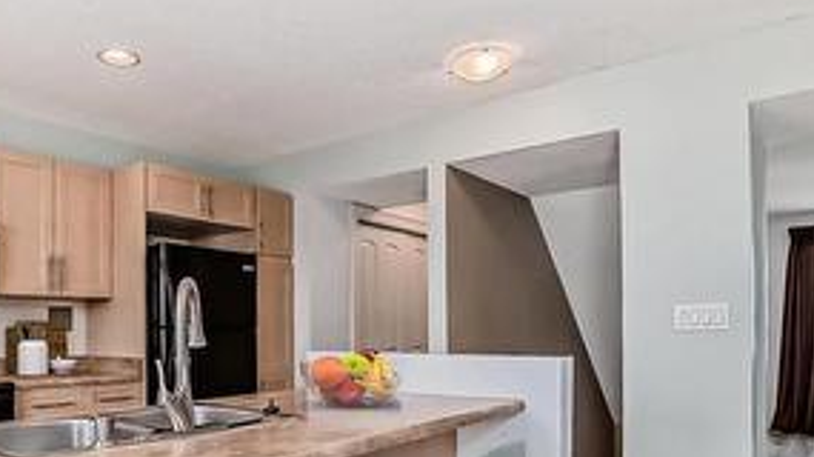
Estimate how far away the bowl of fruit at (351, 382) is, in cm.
200.2
